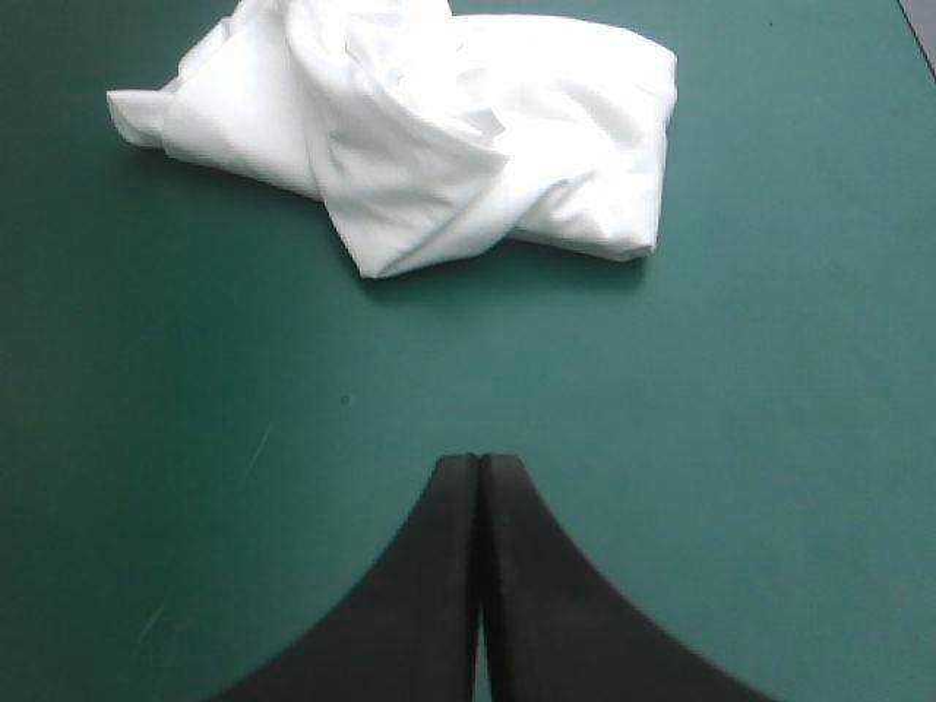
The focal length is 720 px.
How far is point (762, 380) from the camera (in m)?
0.34
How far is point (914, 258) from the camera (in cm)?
37.2
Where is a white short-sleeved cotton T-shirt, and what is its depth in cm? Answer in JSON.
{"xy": [424, 139], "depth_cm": 34.0}
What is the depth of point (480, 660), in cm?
26.9
